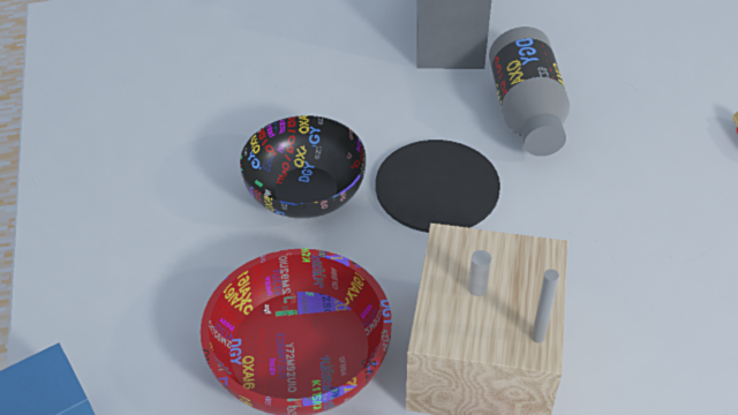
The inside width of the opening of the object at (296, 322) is 103 millimetres.
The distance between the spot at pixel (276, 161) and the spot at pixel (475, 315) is 222 millimetres.
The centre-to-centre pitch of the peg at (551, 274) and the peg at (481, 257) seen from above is 45 millimetres.
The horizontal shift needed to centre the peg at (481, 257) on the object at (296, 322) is 105 millimetres.
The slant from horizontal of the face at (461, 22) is 90°.
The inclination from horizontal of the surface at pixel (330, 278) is 67°.
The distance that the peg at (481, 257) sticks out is 28 millimetres.
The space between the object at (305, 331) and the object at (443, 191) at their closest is 69 millimetres.
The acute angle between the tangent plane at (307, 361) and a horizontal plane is 0°.
